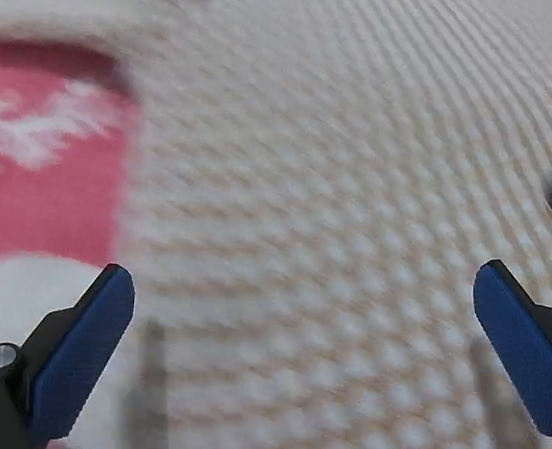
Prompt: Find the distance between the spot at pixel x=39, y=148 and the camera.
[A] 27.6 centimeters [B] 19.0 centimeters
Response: [B]

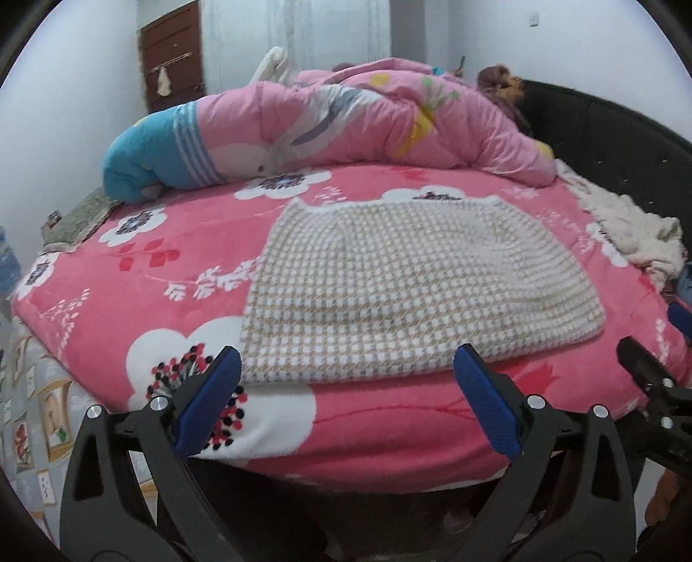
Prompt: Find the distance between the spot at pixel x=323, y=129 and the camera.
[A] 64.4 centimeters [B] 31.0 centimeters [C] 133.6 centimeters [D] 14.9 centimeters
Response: [A]

